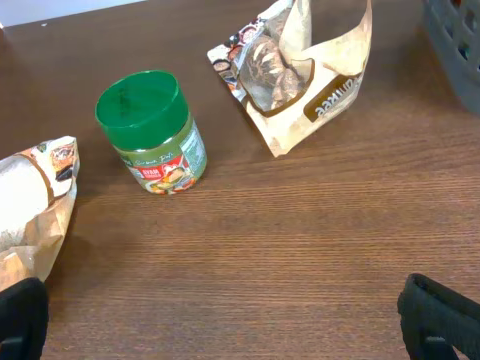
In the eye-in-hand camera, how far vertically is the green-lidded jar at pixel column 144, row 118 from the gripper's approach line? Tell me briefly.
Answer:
0.013m up in the wrist view.
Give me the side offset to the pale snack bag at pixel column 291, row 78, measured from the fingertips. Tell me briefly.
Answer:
0.049m to the right.
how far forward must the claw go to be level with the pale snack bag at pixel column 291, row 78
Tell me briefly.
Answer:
Something like 0.238m.
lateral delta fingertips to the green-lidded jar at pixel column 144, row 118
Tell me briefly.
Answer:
0.063m to the left or so.
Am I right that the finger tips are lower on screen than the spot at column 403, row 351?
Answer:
No.
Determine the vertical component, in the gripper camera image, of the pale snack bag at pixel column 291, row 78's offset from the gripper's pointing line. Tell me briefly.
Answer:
0.026m up.
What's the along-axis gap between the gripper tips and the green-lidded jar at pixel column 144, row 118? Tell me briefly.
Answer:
Still 0.146m.
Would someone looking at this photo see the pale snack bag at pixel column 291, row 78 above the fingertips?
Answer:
Yes.
